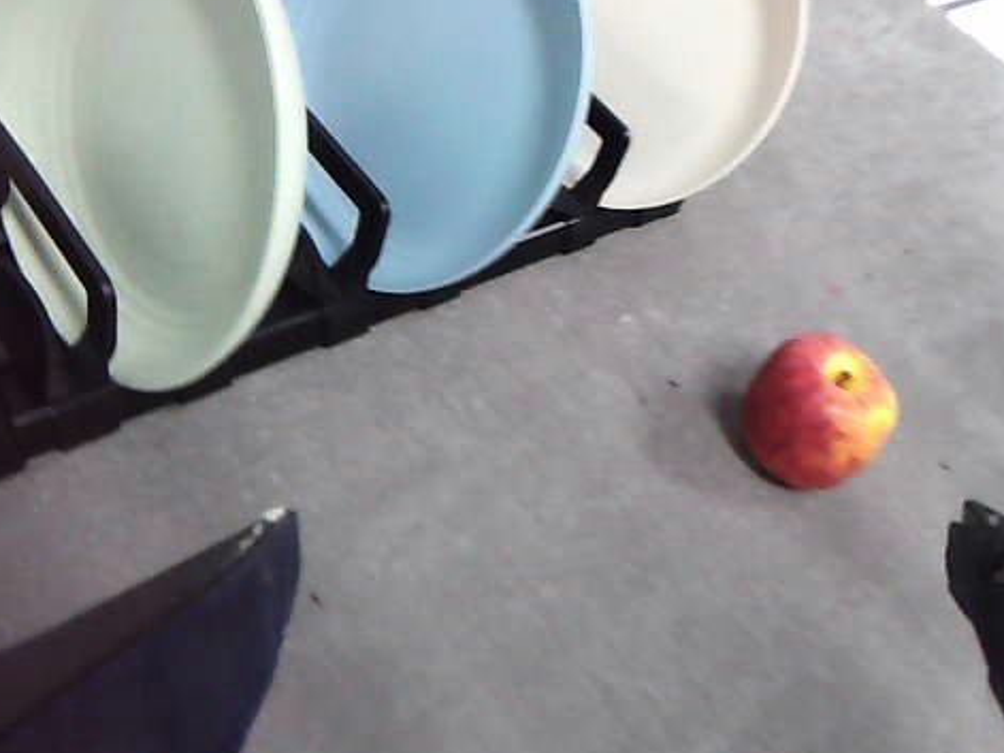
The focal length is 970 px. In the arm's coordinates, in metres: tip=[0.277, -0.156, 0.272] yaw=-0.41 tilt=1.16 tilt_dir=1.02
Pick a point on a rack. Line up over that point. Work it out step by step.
Rack: at (18, 374)
Where the gripper would land: below the image
Error right in the image ≈ -0.180 m
Error up in the image ≈ 0.188 m
Image right, in the arm's axes = (cos(yaw), sin(yaw)) = (cos(-0.41), sin(-0.41)) = (0.917, -0.399)
Image up, in the arm's axes = (-sin(yaw), cos(yaw)) = (0.399, 0.917)
Move = error right · image right + error up · image up = -0.180 · (0.917, -0.399) + 0.188 · (0.399, 0.917) = (-0.090, 0.244) m
New position = tip + move = (0.277, -0.156) + (-0.090, 0.244) = (0.187, 0.088) m
Distance to move = √((-0.090)² + 0.244²) = 0.260 m
Lined up to begin with (within 0.02 m)? 0.260 ≥ 0.02, so no
